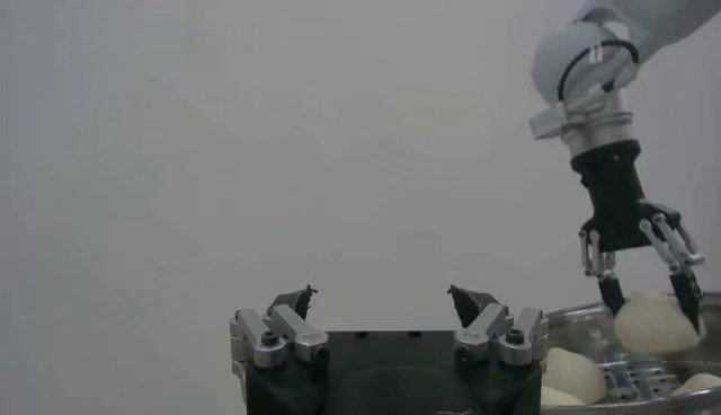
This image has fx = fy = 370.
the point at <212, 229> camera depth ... 64.0 cm.
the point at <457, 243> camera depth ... 67.0 cm.
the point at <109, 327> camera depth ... 61.5 cm.
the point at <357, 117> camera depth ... 67.4 cm.
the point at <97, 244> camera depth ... 62.3 cm.
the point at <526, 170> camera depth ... 69.3 cm.
